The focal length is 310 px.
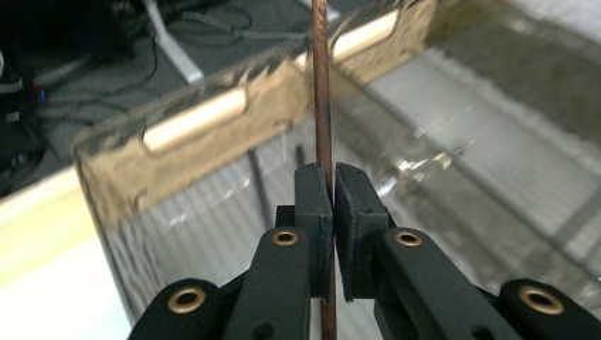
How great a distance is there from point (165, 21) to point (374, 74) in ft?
5.051

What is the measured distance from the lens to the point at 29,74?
1197 mm

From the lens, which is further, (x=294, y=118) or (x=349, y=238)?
(x=294, y=118)

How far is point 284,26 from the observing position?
1490mm

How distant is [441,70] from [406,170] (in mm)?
204

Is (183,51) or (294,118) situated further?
(183,51)

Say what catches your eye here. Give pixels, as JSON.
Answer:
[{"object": "dark brown chopstick", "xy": [323, 85]}]

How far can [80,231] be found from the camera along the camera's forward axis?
0.238 meters

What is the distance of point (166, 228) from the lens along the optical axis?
0.769 ft

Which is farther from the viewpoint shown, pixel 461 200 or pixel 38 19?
pixel 38 19

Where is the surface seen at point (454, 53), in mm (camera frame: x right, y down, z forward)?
(163, -124, 325)

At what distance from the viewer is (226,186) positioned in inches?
9.94

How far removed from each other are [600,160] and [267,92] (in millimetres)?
286

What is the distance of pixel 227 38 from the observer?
144.0 centimetres

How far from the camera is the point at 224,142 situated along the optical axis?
0.855 feet

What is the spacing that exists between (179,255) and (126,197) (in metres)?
0.064

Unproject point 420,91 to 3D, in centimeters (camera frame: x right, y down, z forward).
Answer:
(12.1, -7.9, 31.0)

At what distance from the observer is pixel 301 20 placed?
4.981 feet
